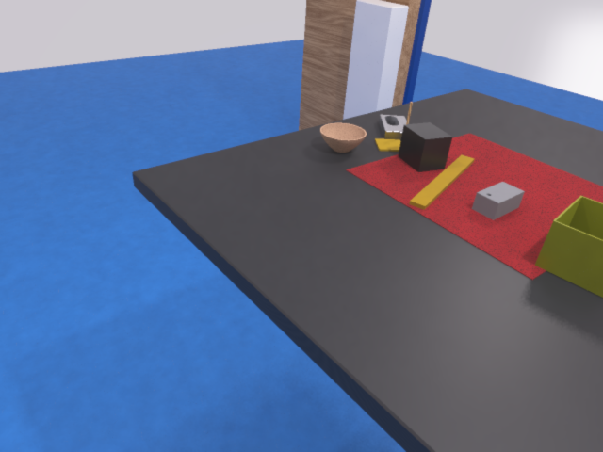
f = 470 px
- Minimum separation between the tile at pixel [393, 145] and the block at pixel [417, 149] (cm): 1.6 cm
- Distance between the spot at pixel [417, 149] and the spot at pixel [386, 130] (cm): 13.5 cm
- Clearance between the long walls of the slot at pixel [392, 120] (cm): 2.5 cm
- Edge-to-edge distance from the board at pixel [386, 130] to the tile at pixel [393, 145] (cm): 0.7 cm
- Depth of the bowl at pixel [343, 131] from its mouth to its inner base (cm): 3.1 cm
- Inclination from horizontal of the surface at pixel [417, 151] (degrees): 89°
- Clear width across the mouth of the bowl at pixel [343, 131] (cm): 7.7 cm
